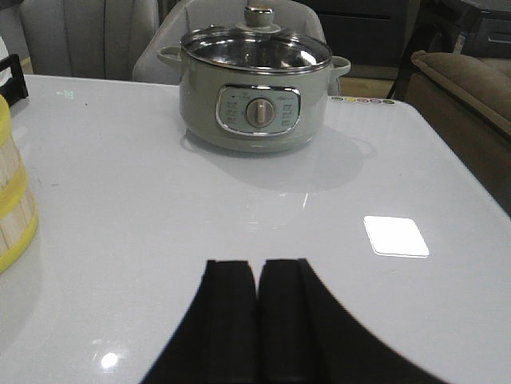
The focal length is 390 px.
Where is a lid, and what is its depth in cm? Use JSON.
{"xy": [259, 47], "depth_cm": 61.8}
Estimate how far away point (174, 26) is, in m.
0.94
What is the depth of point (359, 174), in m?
0.60
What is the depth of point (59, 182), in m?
0.52
